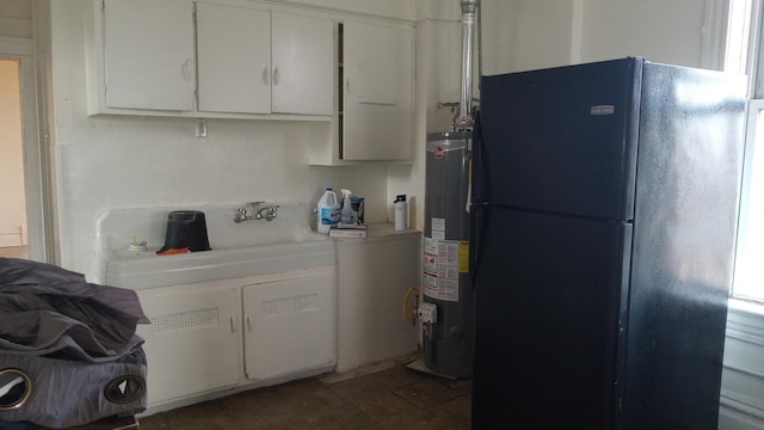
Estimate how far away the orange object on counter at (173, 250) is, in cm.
283.1
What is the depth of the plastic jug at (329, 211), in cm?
342.2
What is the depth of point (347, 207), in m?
3.477
